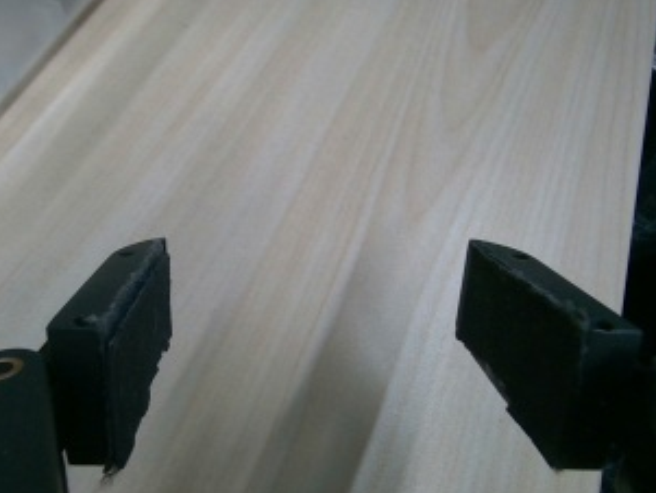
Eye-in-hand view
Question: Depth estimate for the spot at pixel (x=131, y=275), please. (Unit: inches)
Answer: 3.0 inches

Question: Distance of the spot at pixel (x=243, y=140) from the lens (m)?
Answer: 0.151 metres

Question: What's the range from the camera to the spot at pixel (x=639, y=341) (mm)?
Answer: 71 millimetres

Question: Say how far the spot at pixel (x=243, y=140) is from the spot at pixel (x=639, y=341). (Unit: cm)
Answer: 11.7 centimetres

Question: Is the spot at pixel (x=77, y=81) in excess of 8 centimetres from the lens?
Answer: yes

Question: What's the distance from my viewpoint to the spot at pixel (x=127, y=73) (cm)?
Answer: 15.1 centimetres

